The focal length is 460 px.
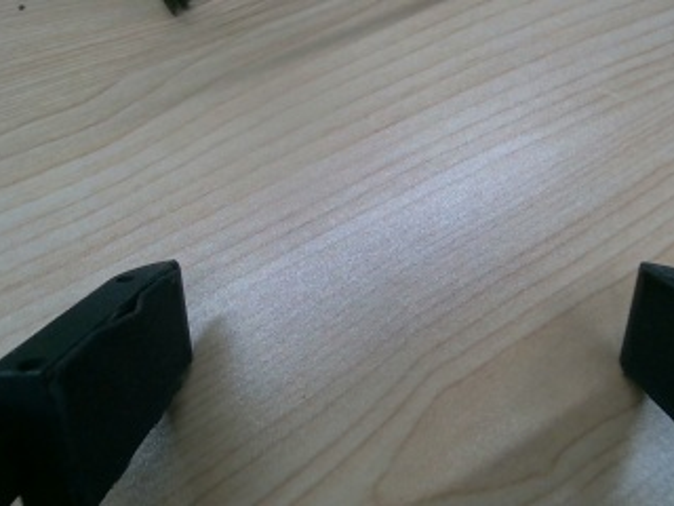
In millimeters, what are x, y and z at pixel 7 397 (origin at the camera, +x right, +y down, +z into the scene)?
(-40, 17, 57)

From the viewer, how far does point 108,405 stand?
67mm

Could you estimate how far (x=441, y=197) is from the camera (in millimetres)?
115

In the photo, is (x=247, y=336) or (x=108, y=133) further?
(x=108, y=133)

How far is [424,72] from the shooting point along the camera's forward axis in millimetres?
134

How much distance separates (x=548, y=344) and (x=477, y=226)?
3.2cm

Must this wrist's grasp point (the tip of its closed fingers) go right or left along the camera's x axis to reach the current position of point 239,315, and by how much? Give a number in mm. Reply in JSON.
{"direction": "left", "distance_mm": 37}

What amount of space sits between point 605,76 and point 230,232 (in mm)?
117

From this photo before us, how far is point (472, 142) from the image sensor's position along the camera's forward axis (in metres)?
0.123

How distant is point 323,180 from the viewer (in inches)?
4.69

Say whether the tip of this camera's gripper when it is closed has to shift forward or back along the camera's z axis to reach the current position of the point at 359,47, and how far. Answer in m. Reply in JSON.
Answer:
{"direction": "forward", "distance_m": 0.027}

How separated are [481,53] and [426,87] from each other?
2.3 centimetres

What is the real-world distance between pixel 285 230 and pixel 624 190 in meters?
0.087

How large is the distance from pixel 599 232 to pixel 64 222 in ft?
0.435

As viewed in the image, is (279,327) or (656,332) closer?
(656,332)

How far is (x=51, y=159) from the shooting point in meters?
0.126

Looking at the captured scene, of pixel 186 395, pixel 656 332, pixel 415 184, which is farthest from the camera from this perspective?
pixel 415 184

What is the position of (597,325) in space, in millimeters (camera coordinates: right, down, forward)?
(58, 16, 99)

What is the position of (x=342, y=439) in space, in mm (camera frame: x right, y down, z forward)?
(1, 37, 92)

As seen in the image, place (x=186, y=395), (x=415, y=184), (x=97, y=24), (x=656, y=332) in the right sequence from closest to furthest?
(x=656, y=332) < (x=186, y=395) < (x=415, y=184) < (x=97, y=24)

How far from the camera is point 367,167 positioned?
0.120 meters

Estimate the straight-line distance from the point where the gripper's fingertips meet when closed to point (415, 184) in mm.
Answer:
26

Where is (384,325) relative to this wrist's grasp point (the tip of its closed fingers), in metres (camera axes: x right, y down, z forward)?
(-0.004, 0.009, -0.011)

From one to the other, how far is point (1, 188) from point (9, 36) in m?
0.059

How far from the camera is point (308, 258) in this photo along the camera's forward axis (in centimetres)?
11.0

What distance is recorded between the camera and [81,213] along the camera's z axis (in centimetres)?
11.8

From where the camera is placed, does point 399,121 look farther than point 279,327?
Yes
